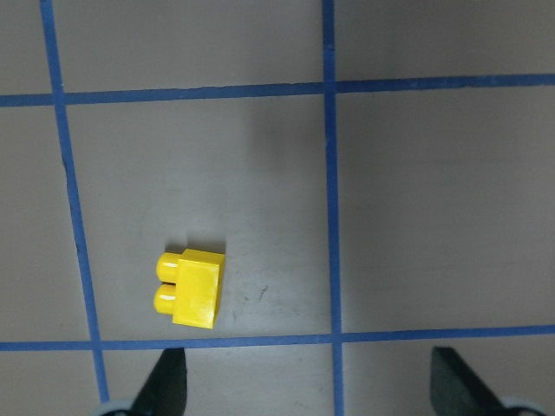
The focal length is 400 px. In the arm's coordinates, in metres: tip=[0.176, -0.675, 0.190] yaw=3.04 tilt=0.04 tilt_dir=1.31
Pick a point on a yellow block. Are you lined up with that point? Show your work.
Yellow block: pixel (189, 275)
Going straight down, the gripper lands at: (296, 239)
Error right in the image ~ -0.093 m
Error up in the image ~ -0.025 m
Image right, in the arm's axes = (cos(yaw), sin(yaw)) = (cos(3.04), sin(3.04)) = (-0.995, 0.101)
Image up, in the arm's axes = (-sin(yaw), cos(yaw)) = (-0.101, -0.995)
Move = error right * image right + error up * image up = -0.093 * (-0.995, 0.101) + (-0.025) * (-0.101, -0.995) = (0.095, 0.015) m
New position = tip + move = (0.176, -0.675) + (0.095, 0.015) = (0.271, -0.660) m
Length of the move = sqrt(0.095**2 + 0.015**2) = 0.096 m
Lined up (within 0.02 m)? 0.096 >= 0.02, so no
